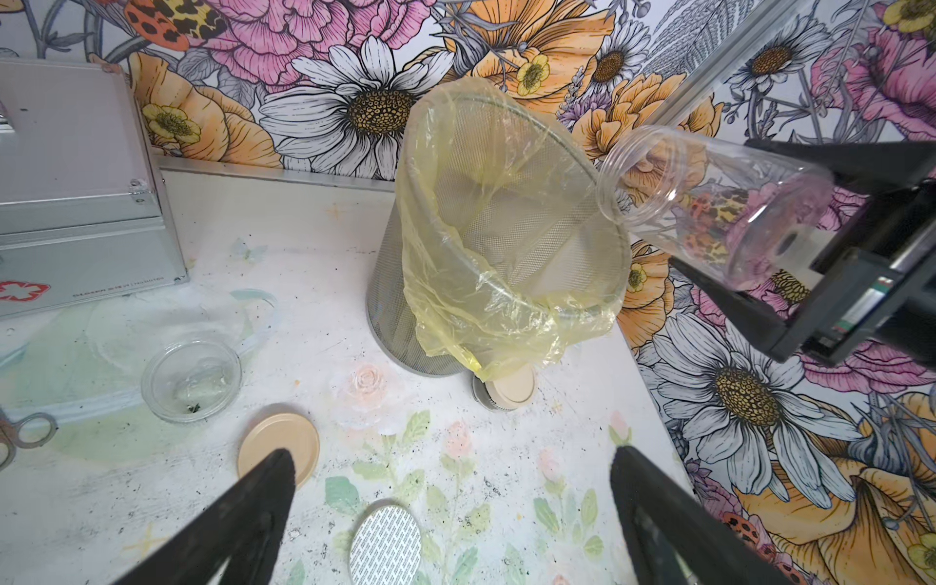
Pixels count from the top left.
A horizontal line sweeps down the photo from the top edge. Which of the silver-white dotted lid at (385, 545) or the tan disc lid at (287, 431) does it touch first?
the tan disc lid
If this photo were flipped top-to-bottom, on which side of centre would the tan disc lid at (287, 431) be: right or left?
left
